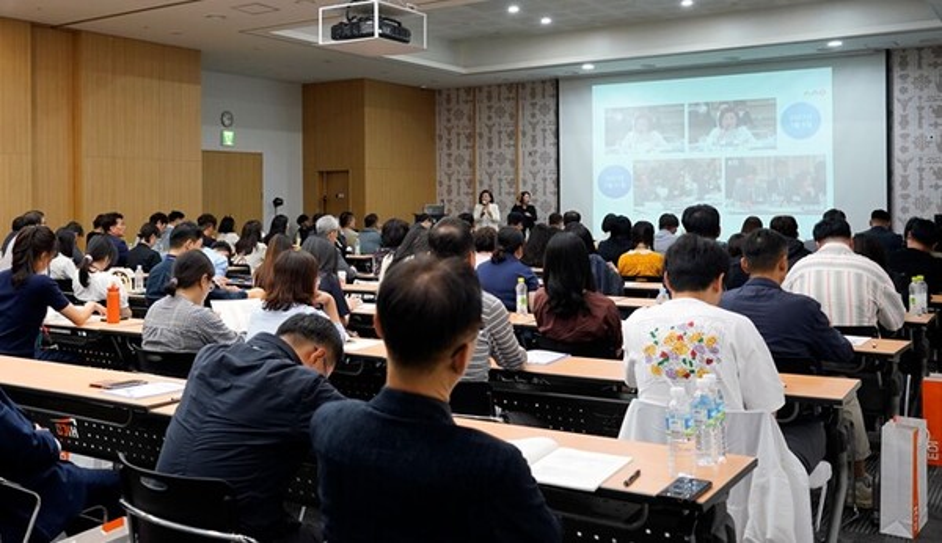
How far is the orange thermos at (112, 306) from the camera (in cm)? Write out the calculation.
Opposite edges: (113, 283), (113, 324)
Real size across the line of sight ≈ 24.9 cm
Apparent size = 324 - 283 = 41 px
Focal length ≈ 900 px
Distance = focal length · real size / apparent size = 900 · 24.9 / 41 = 546.6 cm
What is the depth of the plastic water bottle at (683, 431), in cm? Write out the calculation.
Opposite edges: (678, 385), (683, 476)
Real size across the line of sight ≈ 23.8 cm
Apparent size = √((683 - 678)² + (476 - 385)²) = 91 px
Distance = focal length · real size / apparent size = 900 · 23.8 / 91 = 235.4 cm
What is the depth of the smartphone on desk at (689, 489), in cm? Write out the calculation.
Opposite edges: (660, 495), (712, 483)
Real size across the line of sight ≈ 12.4 cm
Apparent size = √((712 - 660)² + (495 - 483)²) = 53 px
Distance = focal length · real size / apparent size = 900 · 12.4 / 53 = 210.6 cm
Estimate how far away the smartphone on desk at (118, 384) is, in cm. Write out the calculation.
Opposite edges: (89, 385), (147, 382)
Real size across the line of sight ≈ 22.7 cm
Apparent size = √((147 - 89)² + (385 - 382)²) = 58 px
Distance = focal length · real size / apparent size = 900 · 22.7 / 58 = 352.2 cm
